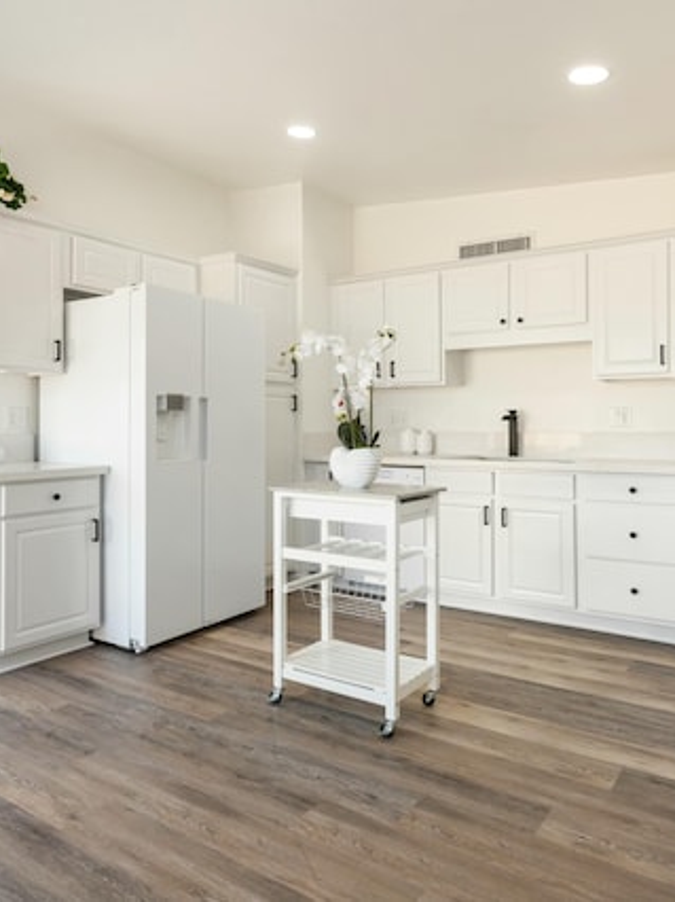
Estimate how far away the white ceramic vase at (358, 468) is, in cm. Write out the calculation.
Edges: (328, 466), (380, 466)
Physical span ≈ 20.0 cm
Span in the image = 380 - 328 = 52 px
Focal length ≈ 710 px
Distance from the camera = focal length · physical span / span in the image = 710 · 20.0 / 52 = 273.1 cm
